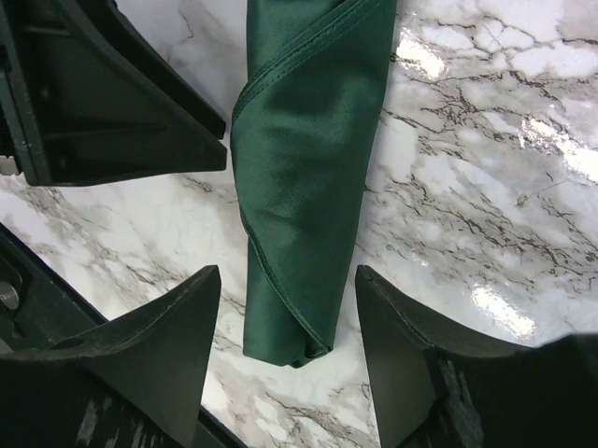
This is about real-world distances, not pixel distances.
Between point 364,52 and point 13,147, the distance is 158 mm.
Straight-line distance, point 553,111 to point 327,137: 103 mm.
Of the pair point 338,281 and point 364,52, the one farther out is point 338,281.
